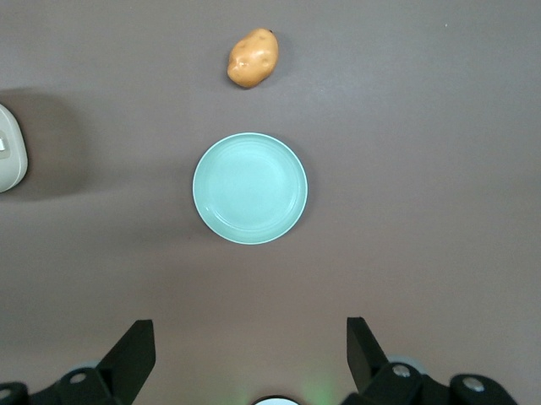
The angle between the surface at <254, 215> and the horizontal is 2 degrees.
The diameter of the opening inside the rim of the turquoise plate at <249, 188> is 17.9 centimetres.
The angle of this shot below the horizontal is 76 degrees.
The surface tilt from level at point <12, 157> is 88 degrees.
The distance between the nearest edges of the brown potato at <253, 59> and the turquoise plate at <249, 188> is 7.3 centimetres.
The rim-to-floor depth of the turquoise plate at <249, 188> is 1.2 centimetres.
